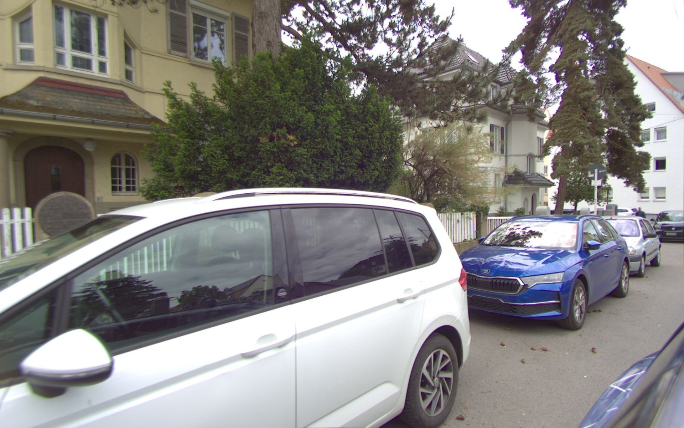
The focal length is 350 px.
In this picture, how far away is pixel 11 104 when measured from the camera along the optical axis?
722 centimetres

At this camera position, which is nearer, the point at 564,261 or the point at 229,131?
the point at 564,261

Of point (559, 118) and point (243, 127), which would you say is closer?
point (243, 127)

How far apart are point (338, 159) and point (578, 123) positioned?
18960mm

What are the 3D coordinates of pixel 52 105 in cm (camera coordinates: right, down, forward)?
(-627, -221, 779)

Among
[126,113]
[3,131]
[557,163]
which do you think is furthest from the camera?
[557,163]

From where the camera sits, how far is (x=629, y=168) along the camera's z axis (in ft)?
68.2

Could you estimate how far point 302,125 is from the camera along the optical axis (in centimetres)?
577

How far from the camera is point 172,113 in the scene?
6.12 metres

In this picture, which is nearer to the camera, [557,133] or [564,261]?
[564,261]

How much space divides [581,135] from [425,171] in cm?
1410

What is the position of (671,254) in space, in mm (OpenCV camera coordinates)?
(11510, 1468, 12185)

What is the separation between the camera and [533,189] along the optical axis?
2548 centimetres

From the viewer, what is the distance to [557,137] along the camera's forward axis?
20.4 metres

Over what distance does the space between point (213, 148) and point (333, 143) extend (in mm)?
2065

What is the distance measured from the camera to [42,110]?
7455 millimetres

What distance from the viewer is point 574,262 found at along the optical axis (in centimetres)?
462

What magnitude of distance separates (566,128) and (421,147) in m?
14.3

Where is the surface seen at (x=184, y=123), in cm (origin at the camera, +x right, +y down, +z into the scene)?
(-254, -137, 585)

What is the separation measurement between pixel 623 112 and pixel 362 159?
74.6 feet

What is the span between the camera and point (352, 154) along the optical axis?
6595 mm

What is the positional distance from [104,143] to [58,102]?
130cm

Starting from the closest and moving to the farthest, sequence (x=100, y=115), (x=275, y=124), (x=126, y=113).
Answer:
(x=275, y=124) < (x=100, y=115) < (x=126, y=113)
